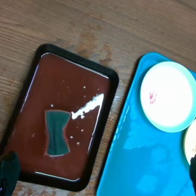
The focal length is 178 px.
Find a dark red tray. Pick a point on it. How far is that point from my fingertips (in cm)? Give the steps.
Where the fingertips would meet: at (104, 161), depth ≈ 9.5 cm
Dark red tray: at (28, 103), depth ≈ 37.1 cm
Forward = object depth - fingertip depth = 37.1 - 9.5 = 27.6 cm
Right of the fingertips ≈ -16.1 cm
Down from the fingertips ≈ -2.3 cm
Straight-line distance = √(forward² + right² + down²) = √(27.6² + (-16.1)² + (-2.3)²) = 32.0 cm
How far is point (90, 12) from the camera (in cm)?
43.8
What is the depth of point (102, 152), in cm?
41.7
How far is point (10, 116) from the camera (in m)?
0.359
